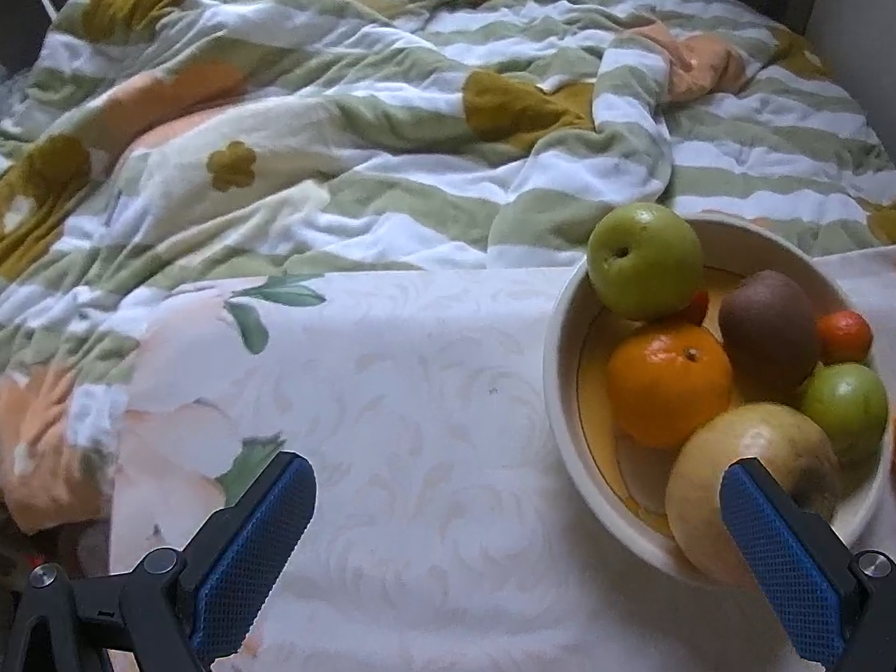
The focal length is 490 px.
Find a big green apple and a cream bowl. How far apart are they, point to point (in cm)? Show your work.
Big green apple: at (643, 260), depth ≈ 20.1 cm
Cream bowl: at (564, 341), depth ≈ 22.1 cm
Gap in the image plane ≈ 4.7 cm
Depth gap = 22.1 - 20.1 = 2.0 cm
Total distance = √(gap in the image plane² + depth gap²) = √(4.7² + 2.0²) = 5.1 cm
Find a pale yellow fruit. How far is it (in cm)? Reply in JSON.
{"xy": [722, 443], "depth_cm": 15.6}
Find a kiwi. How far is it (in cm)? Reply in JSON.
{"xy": [768, 328], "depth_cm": 22.3}
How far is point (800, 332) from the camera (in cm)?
22.2
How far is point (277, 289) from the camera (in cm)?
26.2
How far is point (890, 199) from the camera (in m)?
0.607
